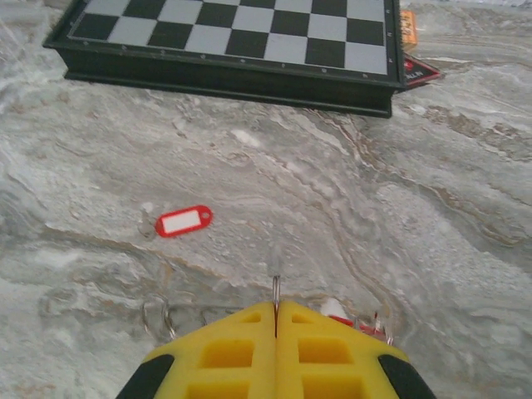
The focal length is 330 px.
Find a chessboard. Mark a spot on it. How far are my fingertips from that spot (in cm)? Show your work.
Where the fingertips would meet: at (274, 322), depth ≈ 9.3 cm
Chessboard: at (327, 54), depth ≈ 32.4 cm
Forward = object depth - fingertip depth = 32.4 - 9.3 = 23.1 cm
Right of the fingertips ≈ 5.6 cm
Down from the fingertips ≈ -18.0 cm
Distance = √(forward² + right² + down²) = √(23.1² + 5.6² + (-18.0)²) = 29.8 cm
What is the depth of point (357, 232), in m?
0.282
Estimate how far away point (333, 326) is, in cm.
7.6
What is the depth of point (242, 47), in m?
0.324
